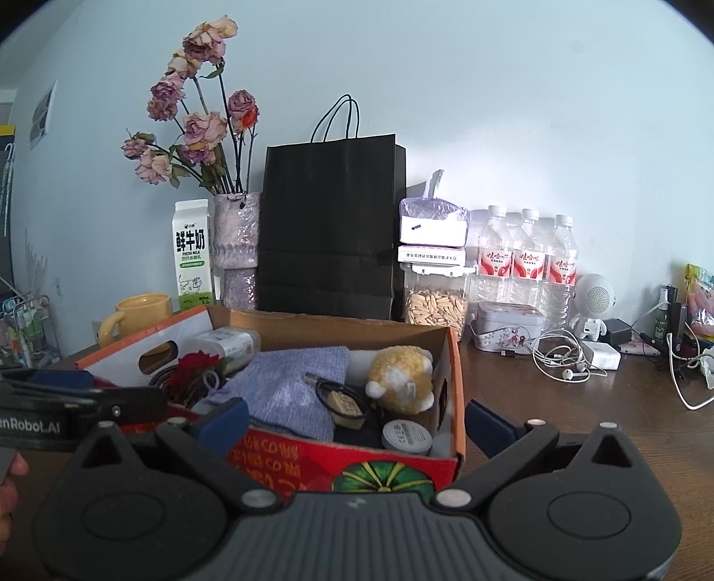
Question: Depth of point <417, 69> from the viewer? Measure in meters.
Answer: 0.499 m

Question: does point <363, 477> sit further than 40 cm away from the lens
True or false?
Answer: false

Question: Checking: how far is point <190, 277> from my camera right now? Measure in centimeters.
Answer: 58.6 cm

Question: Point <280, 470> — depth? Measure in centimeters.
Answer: 18.0 cm

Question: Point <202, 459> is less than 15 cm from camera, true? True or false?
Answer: true

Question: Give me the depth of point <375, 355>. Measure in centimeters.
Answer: 33.3 cm

